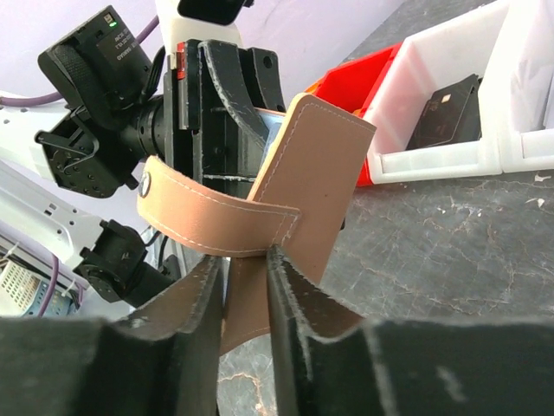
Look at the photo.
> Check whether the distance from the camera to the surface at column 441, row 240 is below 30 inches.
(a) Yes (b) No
a
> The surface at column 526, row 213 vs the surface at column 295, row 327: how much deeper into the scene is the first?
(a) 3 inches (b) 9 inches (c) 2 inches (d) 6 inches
b
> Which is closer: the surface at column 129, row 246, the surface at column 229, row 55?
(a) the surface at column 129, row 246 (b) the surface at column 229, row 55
b
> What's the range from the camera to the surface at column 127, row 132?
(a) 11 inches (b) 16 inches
a
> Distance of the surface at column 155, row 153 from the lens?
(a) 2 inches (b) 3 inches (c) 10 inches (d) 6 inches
c
